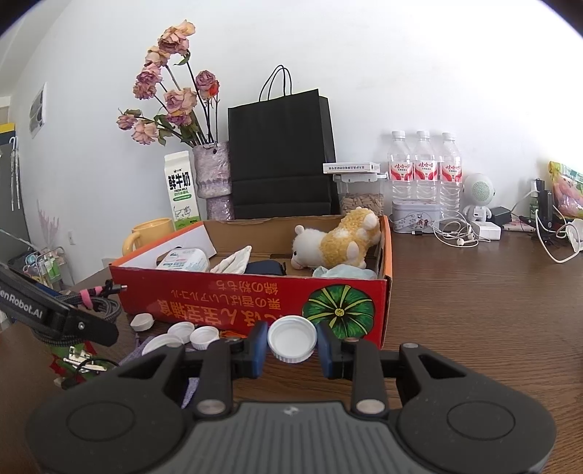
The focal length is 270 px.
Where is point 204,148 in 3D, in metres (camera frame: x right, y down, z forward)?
(-0.229, -0.298, 0.632)

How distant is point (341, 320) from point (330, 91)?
0.621 metres

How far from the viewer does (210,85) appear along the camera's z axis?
1.662 feet

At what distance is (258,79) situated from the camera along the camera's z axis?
2.076 ft

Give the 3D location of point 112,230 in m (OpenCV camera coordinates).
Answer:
(-0.850, -0.153, 1.073)

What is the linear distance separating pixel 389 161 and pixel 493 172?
0.952 feet

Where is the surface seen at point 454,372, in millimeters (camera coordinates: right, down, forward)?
(50, 34, 68)

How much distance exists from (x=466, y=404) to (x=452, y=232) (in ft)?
1.796

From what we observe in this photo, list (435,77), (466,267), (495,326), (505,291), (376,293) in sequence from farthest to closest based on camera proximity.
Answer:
(435,77) > (466,267) > (505,291) > (495,326) > (376,293)

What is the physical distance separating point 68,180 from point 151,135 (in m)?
1.069

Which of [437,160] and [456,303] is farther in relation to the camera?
[437,160]

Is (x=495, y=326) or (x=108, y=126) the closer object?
(x=495, y=326)

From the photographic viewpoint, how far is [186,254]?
1.152 ft

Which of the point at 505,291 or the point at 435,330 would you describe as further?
the point at 505,291

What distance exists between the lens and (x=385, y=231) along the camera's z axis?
29.9cm

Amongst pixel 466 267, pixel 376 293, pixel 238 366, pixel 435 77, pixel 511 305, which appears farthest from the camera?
pixel 435 77

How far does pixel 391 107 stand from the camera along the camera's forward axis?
1.836 feet

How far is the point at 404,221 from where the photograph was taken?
0.528m

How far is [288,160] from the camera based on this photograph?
1.945 ft

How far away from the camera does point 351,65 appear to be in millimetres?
545

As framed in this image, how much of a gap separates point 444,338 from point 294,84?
2.259 feet

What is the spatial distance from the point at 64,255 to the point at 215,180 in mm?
1500

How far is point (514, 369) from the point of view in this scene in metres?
0.157
